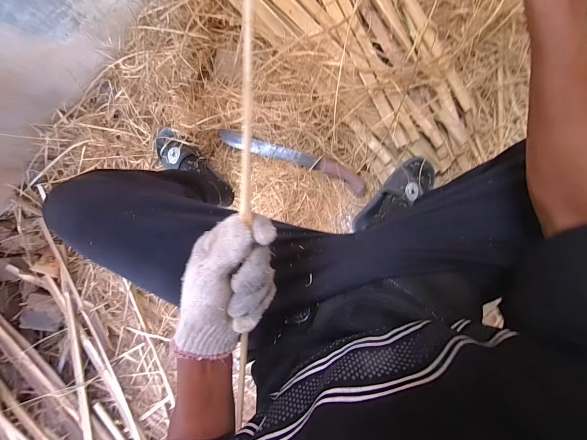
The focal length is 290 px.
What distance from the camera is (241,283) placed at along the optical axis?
0.819 ft

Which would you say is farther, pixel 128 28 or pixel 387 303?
pixel 128 28

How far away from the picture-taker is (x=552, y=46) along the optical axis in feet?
0.81

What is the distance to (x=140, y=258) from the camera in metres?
0.33

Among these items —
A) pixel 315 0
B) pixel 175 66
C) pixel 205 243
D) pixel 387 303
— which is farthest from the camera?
pixel 175 66

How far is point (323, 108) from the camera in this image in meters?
0.71

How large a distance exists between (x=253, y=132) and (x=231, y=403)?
0.61 metres

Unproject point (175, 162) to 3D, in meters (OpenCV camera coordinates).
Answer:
(-0.313, -0.153, 0.759)

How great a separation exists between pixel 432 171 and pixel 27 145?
107.1 cm

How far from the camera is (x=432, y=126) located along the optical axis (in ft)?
2.29

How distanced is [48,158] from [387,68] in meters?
0.95

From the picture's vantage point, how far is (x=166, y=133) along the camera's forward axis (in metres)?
0.77

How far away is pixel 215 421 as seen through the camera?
0.32m

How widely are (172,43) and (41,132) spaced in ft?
1.42

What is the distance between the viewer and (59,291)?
83.2cm

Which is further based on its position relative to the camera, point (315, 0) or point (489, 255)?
point (315, 0)

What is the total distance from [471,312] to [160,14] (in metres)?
0.95

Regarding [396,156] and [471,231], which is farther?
[396,156]

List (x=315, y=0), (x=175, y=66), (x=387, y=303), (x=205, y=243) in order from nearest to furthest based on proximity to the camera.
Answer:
(x=205, y=243) < (x=387, y=303) < (x=315, y=0) < (x=175, y=66)

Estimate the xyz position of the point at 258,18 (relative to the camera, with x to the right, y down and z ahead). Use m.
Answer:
(-0.084, -0.492, 0.698)

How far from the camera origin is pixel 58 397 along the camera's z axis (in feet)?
2.61

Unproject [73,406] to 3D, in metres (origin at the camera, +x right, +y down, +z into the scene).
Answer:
(-0.611, 0.518, 0.795)

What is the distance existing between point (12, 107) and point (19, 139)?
0.316 feet
